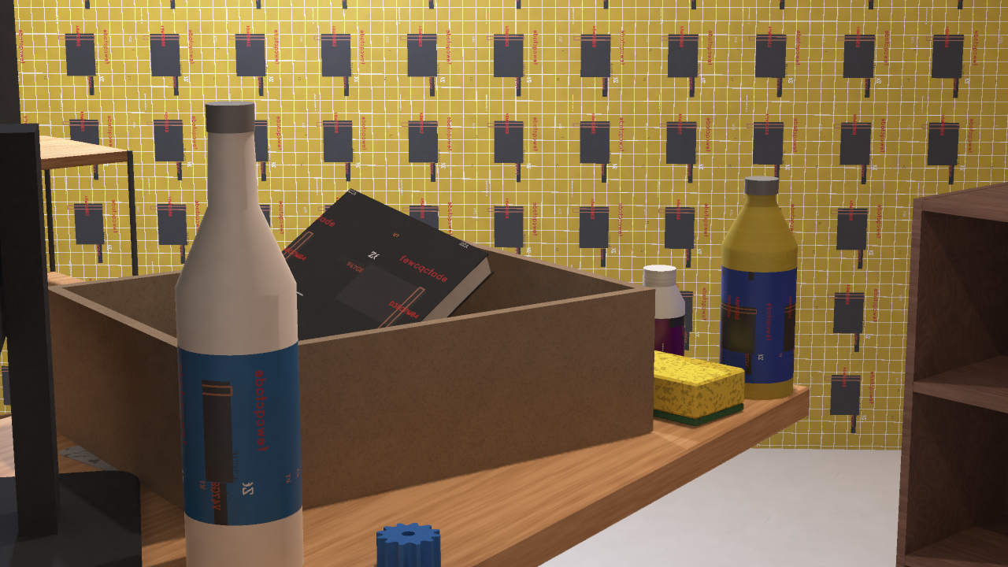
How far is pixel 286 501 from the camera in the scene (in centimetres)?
107.5

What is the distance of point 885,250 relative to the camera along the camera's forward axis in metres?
4.205

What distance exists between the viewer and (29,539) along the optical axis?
3.686 feet

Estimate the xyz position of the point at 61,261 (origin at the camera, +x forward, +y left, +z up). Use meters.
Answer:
(4.314, 1.129, 0.057)

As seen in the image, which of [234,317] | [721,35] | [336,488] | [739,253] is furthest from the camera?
[721,35]

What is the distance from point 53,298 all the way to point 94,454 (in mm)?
134

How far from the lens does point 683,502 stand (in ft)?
12.844

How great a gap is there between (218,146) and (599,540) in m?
2.732

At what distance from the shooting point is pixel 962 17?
408.2cm

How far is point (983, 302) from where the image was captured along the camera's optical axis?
277.3cm

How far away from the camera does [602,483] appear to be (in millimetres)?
1269

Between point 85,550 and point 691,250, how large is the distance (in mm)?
3223

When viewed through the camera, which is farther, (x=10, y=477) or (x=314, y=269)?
(x=314, y=269)

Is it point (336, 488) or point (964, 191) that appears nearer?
point (336, 488)

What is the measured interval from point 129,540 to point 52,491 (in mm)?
62

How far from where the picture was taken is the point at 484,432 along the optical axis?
4.250 ft

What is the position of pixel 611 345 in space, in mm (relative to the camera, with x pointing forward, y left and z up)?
(1356, -86, -50)

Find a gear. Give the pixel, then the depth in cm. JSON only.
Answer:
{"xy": [409, 546], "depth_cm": 108.0}
